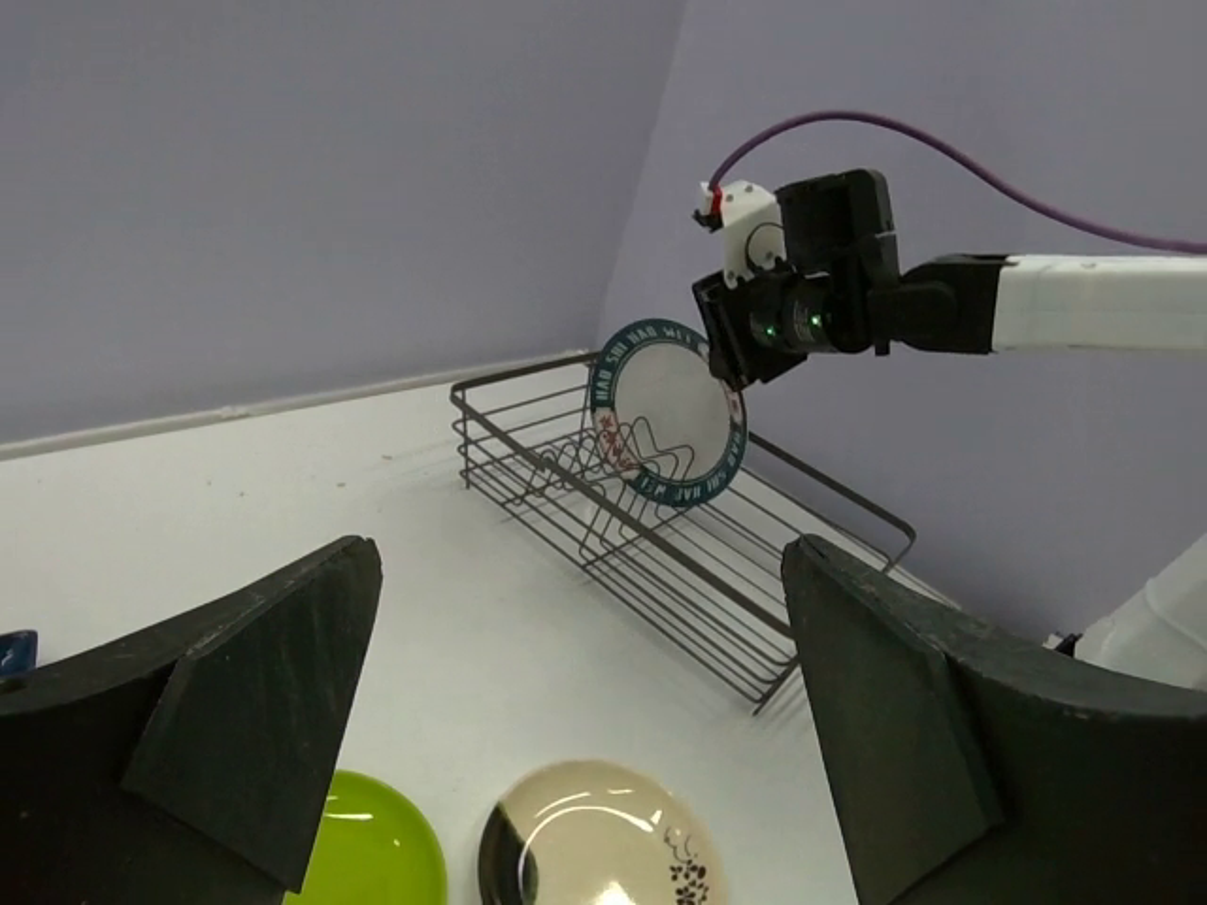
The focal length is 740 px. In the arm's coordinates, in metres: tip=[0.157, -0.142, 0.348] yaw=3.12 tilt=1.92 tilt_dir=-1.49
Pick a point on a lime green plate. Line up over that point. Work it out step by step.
Lime green plate: pixel (374, 856)
Going straight down, the gripper lands: below the image
Gap right in the image ≈ -0.046 m
Gap up in the image ≈ 0.127 m
Image right, in the arm's axes = (cos(yaw), sin(yaw)) = (cos(3.12), sin(3.12)) = (-1.000, 0.022)
Image up, in the arm's axes = (-sin(yaw), cos(yaw)) = (-0.022, -1.000)
Move = gap right · image right + gap up · image up = -0.046 · (-1.000, 0.022) + 0.127 · (-0.022, -1.000) = (0.043, -0.128) m
New position = tip + move = (0.157, -0.142) + (0.043, -0.128) = (0.200, -0.270) m
Distance to move = √(0.043² + (-0.128)²) = 0.135 m
Lined up before the move (within 0.02 m)? 0.135 ≥ 0.02, so no
